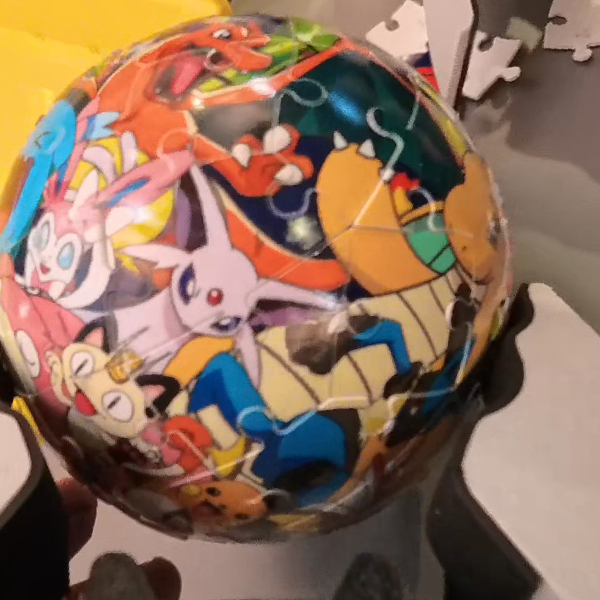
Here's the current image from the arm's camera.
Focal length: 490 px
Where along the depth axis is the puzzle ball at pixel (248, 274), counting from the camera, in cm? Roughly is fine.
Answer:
8 cm
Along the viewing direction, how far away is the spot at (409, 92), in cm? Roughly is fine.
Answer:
9 cm
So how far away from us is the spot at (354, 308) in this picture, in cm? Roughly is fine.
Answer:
8 cm
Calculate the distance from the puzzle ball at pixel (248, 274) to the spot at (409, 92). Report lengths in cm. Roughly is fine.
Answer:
5 cm
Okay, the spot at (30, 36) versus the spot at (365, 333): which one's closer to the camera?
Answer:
the spot at (365, 333)
